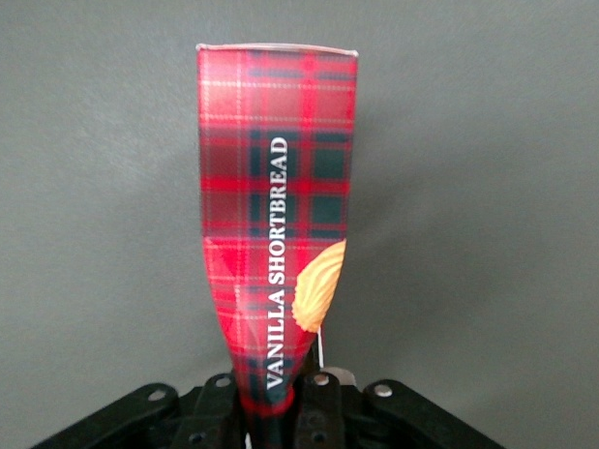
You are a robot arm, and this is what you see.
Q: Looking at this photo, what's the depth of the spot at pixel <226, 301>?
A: 0.101 m.
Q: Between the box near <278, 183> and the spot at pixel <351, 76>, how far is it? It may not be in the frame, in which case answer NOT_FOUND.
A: 0.031 m.
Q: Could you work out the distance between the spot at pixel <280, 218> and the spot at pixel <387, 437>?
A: 0.068 m.
